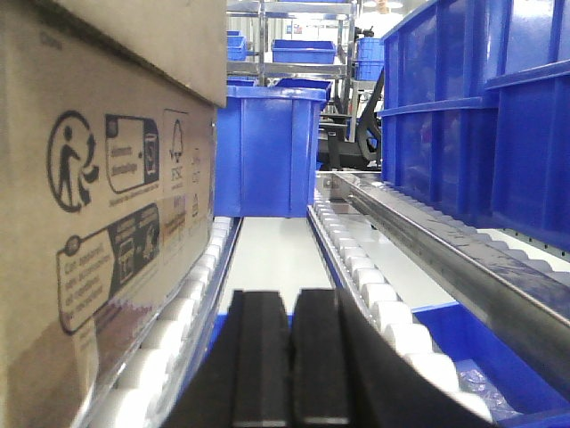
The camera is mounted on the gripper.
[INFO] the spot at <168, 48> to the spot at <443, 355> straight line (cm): 25.0
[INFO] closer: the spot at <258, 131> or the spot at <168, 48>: spot at <168, 48>
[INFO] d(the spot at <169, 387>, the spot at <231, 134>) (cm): 38.2
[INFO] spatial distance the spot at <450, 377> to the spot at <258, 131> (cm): 40.8
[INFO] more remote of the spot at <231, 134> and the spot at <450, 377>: spot at <231, 134>
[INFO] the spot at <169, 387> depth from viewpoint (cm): 27.0
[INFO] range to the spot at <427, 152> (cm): 73.1
